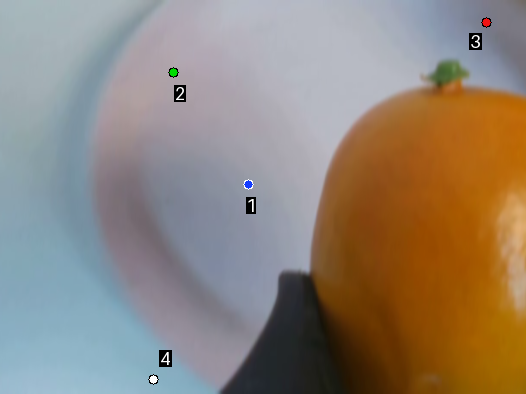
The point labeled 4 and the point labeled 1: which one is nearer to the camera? point labeled 1
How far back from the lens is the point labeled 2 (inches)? 7.7
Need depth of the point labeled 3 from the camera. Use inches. 7.0
